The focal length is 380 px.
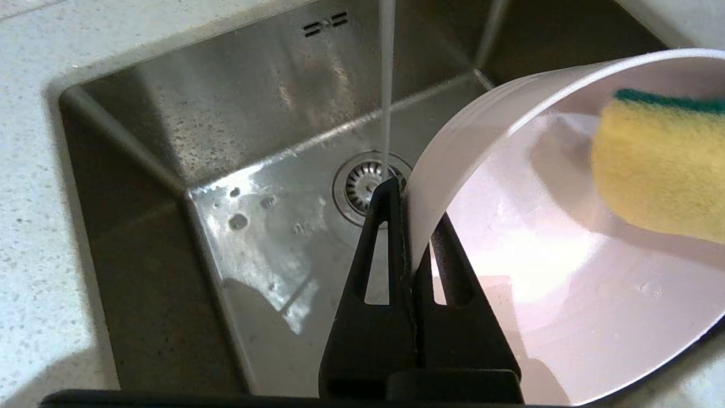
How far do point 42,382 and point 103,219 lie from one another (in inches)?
4.89

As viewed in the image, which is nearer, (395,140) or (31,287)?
(31,287)

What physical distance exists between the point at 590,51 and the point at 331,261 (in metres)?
0.372

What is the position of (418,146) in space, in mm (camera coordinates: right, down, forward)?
(78, -81, 523)

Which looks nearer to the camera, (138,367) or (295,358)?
(138,367)

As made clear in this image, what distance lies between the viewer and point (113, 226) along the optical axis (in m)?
0.302

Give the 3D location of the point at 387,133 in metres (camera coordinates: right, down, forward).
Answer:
(0.036, -0.099, 0.527)

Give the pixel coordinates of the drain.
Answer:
[366,184]

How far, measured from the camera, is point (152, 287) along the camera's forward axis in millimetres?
320

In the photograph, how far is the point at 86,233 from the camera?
265 mm

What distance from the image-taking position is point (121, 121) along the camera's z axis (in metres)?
0.368

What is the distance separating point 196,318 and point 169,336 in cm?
6.7

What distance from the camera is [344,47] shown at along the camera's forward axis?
1.415 ft

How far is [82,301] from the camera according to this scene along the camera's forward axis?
0.761ft

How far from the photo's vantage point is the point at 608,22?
368mm

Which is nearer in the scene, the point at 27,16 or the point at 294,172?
the point at 27,16

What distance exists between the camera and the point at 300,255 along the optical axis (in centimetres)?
47.0

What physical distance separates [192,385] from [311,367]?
144 mm
